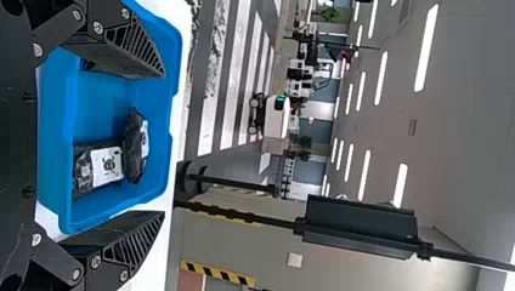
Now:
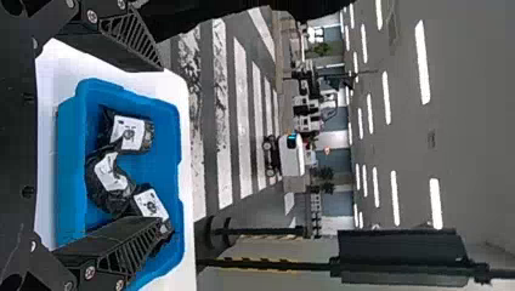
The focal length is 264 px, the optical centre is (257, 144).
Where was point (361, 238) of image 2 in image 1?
[328, 205]
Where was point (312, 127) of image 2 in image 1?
[302, 94]
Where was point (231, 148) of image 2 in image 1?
[218, 97]
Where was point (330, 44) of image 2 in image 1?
[339, 10]
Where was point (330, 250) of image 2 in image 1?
[297, 211]
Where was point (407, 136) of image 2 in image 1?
[390, 120]
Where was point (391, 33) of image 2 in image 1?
[403, 11]
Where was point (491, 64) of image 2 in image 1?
[490, 65]
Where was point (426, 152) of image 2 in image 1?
[405, 138]
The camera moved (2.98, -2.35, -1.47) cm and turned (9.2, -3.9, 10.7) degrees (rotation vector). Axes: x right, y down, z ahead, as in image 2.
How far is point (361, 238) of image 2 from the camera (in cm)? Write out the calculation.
Same point in image 1: (328, 205)
Lens distortion: small
With the camera's turn undone = (328, 205) rotated by (-9.2, 3.9, -10.7) degrees = (367, 236)
Shift in x = 367 - 361 = 6 px, too small to triangulate
Depth ≈ 168.2 cm
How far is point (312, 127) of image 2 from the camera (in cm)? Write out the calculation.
Same point in image 1: (302, 94)
Lens distortion: small
With the camera's turn undone = (302, 94) rotated by (-9.2, 3.9, -10.7) degrees = (313, 127)
Shift in x = 313 - 312 = 1 px, too small to triangulate
Depth ≈ 931.8 cm
